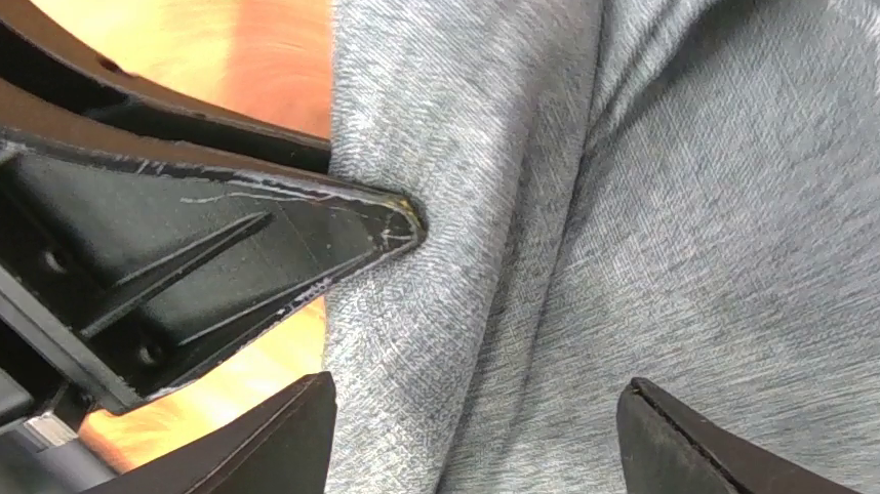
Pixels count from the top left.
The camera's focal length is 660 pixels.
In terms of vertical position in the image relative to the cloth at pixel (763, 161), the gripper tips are further down.
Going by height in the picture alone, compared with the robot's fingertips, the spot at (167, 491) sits lower.
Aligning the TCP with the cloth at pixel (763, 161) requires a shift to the right.
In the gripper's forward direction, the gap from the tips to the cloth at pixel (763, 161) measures 5.0 cm.
